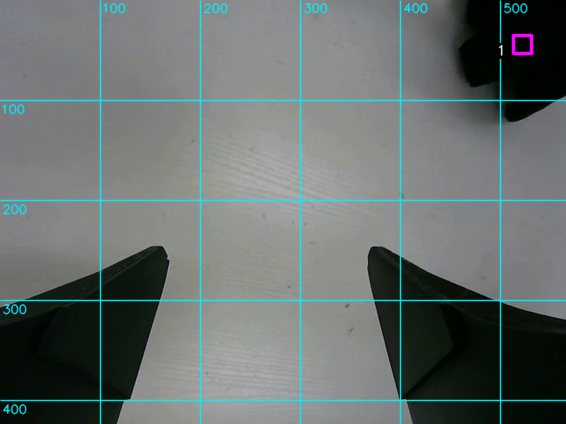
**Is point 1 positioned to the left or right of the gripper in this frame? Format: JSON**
{"result": "right"}

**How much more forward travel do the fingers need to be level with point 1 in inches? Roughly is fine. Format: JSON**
{"result_in": 11}

